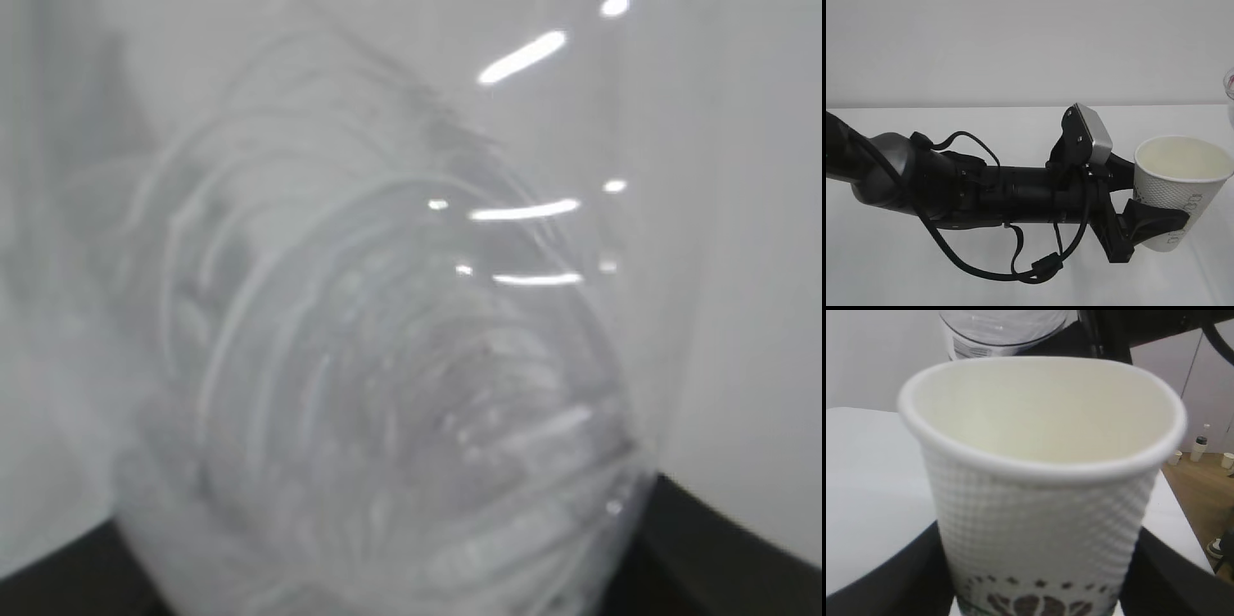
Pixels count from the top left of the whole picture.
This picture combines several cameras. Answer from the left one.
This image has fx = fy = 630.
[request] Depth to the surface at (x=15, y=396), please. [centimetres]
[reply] about 24.8cm
